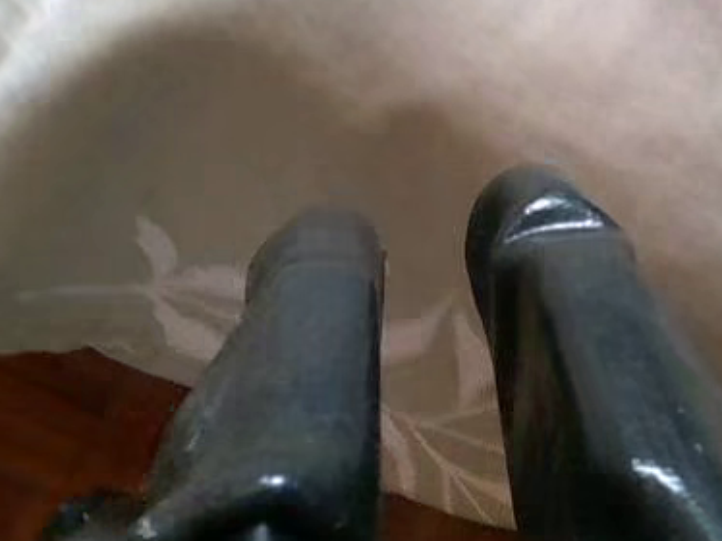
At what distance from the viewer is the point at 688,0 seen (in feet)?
0.465

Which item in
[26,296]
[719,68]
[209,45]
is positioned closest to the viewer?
[719,68]

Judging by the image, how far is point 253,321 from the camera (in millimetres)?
71

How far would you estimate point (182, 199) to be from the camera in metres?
0.216

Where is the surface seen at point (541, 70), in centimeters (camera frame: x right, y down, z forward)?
(3.5, -3.8, 14.8)

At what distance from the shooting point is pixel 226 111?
0.183 m

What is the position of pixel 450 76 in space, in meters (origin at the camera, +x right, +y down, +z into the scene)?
(0.018, -0.039, 0.156)

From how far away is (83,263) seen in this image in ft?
0.773

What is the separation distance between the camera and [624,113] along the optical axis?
147 millimetres

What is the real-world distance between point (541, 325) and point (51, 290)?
0.673 ft

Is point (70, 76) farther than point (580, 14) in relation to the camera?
Yes

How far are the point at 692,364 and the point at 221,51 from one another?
0.133 metres

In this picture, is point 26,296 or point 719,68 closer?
point 719,68

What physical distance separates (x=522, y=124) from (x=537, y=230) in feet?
0.255

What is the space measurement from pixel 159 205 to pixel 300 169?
2.06 inches

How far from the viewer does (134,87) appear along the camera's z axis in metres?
0.183

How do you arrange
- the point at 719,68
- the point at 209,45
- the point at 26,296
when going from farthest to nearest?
the point at 26,296, the point at 209,45, the point at 719,68

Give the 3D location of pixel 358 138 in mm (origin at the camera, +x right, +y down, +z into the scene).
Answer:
(-1, -29, 174)

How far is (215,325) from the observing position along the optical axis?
251 mm

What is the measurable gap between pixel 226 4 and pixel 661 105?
3.46 inches

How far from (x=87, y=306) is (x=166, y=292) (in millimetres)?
27

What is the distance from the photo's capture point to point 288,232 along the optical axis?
9.2cm
